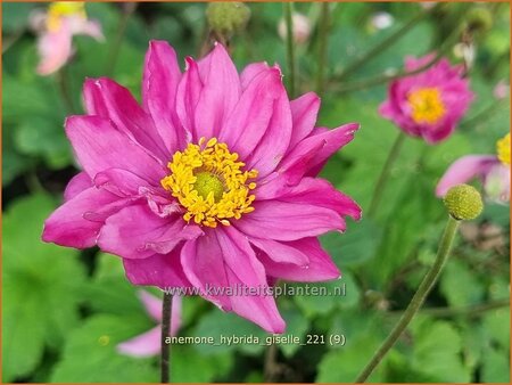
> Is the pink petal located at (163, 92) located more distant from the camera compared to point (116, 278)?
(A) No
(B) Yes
A
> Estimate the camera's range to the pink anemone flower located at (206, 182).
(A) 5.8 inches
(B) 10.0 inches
B
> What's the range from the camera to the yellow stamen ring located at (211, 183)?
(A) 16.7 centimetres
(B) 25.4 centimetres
B
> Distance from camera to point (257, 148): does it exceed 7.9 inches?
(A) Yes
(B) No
A
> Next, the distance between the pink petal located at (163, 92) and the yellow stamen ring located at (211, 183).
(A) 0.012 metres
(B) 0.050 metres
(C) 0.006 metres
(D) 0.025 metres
D
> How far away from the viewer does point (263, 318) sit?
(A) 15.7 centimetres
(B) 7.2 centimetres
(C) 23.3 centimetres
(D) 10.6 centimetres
C
